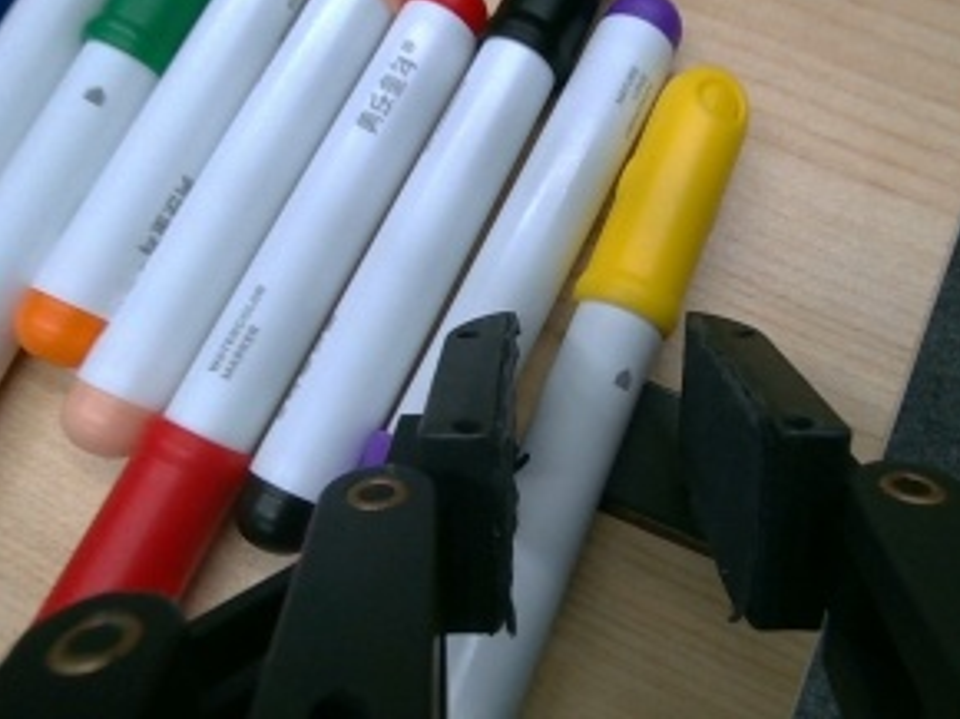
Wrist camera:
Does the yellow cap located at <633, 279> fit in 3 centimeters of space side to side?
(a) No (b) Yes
(b) Yes
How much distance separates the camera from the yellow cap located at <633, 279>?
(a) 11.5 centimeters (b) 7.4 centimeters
(a) 11.5 centimeters
